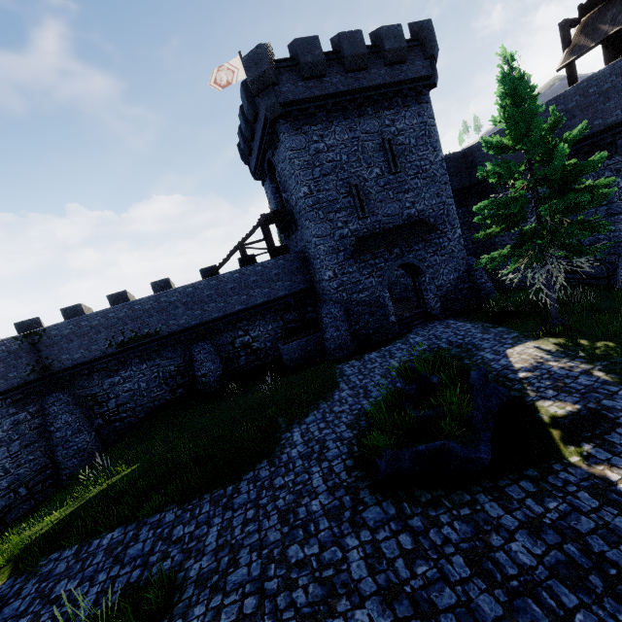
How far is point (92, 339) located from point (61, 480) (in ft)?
26.1

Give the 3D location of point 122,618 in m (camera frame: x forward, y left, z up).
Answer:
(5.55, 3.36, -5.49)

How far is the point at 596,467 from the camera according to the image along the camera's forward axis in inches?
245

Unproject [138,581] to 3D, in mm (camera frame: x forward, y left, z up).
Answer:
(6883, 3818, -5990)

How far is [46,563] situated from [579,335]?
61.1 ft

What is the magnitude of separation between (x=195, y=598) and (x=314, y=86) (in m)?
20.8

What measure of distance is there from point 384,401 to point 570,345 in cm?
751

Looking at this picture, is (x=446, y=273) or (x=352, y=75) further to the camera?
(x=446, y=273)

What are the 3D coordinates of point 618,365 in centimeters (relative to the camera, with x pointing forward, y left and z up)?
(918, -908, -162)

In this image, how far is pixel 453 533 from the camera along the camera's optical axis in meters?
5.56

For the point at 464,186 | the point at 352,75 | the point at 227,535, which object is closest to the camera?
the point at 227,535

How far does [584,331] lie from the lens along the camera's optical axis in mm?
11945

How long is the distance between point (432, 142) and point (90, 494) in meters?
24.9

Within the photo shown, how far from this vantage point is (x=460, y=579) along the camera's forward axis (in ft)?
15.9

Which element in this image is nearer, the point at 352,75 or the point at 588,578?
the point at 588,578

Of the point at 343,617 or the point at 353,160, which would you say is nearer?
the point at 343,617

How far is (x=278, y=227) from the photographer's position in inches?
965

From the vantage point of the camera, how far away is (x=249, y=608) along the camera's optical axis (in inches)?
191

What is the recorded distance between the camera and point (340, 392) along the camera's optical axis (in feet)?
44.0

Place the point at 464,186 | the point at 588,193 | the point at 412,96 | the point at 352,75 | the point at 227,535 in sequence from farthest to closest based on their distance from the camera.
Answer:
the point at 464,186
the point at 412,96
the point at 352,75
the point at 588,193
the point at 227,535

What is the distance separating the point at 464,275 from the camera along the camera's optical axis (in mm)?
20750

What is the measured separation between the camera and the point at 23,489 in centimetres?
1652

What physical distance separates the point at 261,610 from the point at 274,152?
830 inches
